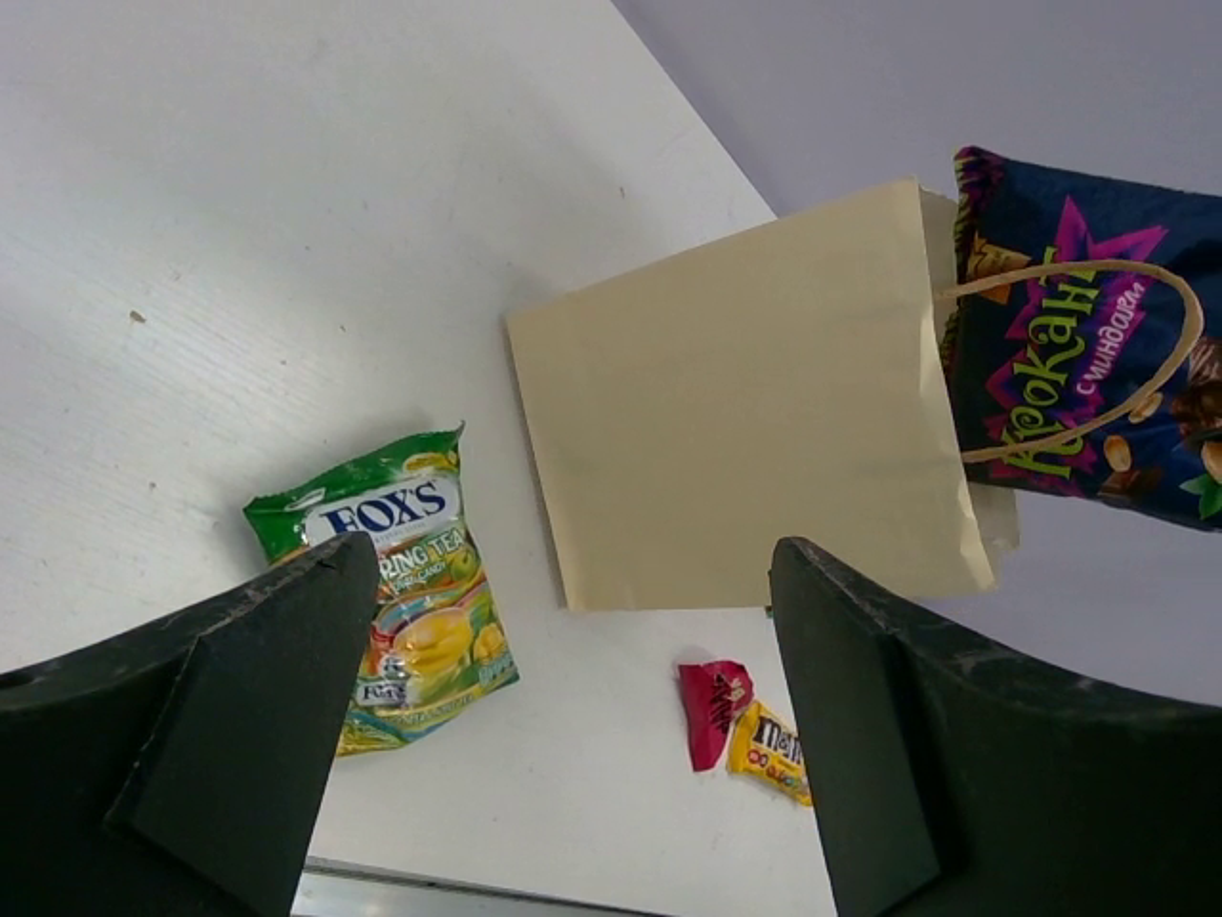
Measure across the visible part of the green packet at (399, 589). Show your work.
Real size ≈ 14.8 cm
Opposite edges: (349, 462), (450, 718)
Size in pixels = sqrt((450 - 349)^2 + (718 - 462)^2) = 275 px
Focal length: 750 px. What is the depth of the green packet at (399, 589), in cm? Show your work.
Distance = focal length * real size / size in pixels = 750 * 14.8 / 275 = 40.4 cm
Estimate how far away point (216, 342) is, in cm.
37.6
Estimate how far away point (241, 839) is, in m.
0.096
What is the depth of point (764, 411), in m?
0.405
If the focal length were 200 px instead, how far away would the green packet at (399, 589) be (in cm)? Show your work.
Distance = focal length * real size / size in pixels = 200 * 14.8 / 275 = 10.8 cm
